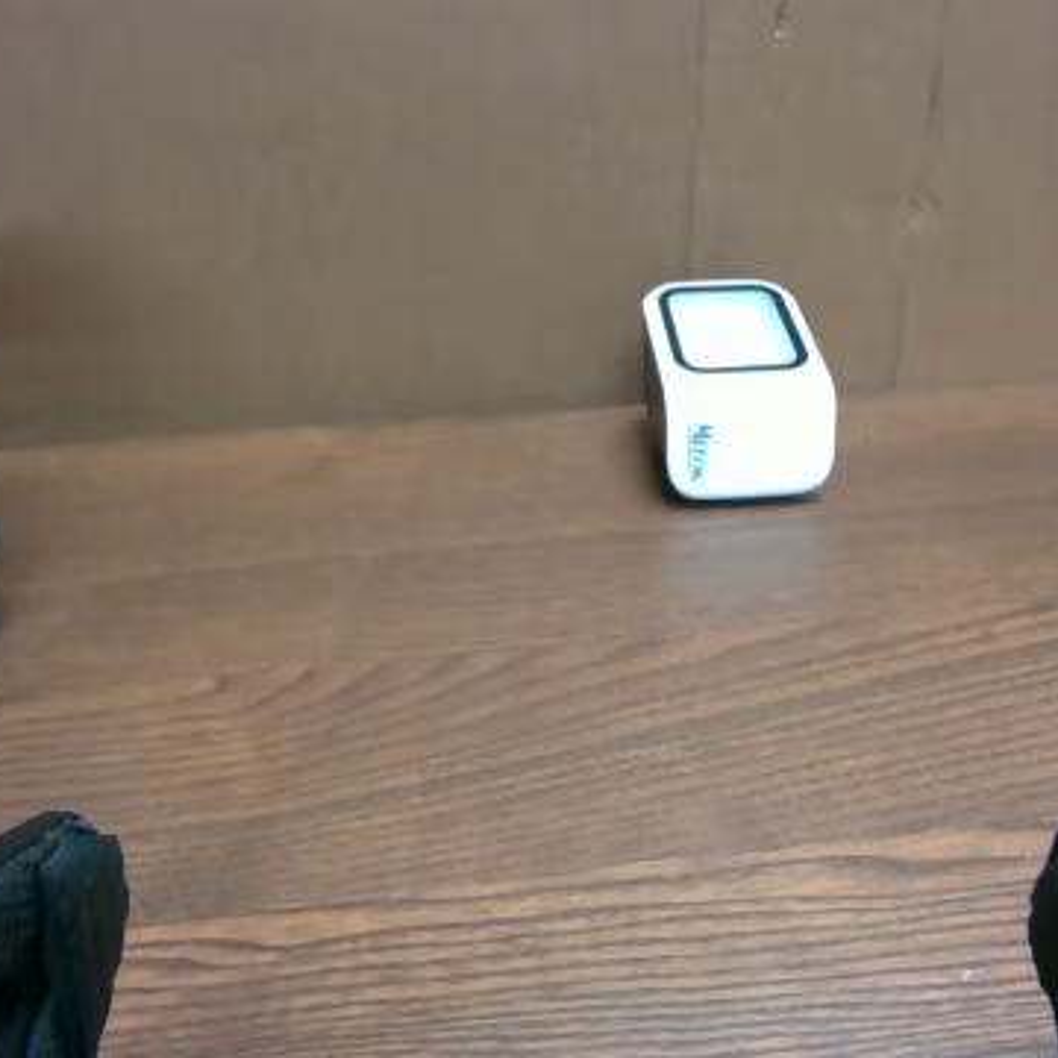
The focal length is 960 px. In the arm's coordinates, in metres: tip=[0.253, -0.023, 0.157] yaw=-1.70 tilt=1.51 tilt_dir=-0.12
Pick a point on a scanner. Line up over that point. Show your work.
Scanner: at (742, 389)
Spot straight below the gripper: below the picture
Gap right in the picture ~ 0.085 m
Gap up in the picture ~ 0.395 m
Picture right, in the arm's axes = (cos(yaw), sin(yaw)) = (cos(-1.70), sin(-1.70)) = (-0.129, -0.992)
Picture up, in the arm's axes = (-sin(yaw), cos(yaw)) = (0.992, -0.129)
Move = gap right * picture right + gap up * picture up = 0.085 * (-0.129, -0.992) + 0.395 * (0.992, -0.129) = (0.381, -0.135) m
New position = tip + move = (0.253, -0.023) + (0.381, -0.135) = (0.634, -0.158) m
Distance to move = sqrt(0.381**2 + (-0.135)**2) = 0.404 m
Lined up before the move (within 0.02 m)? 0.404 >= 0.02, so no
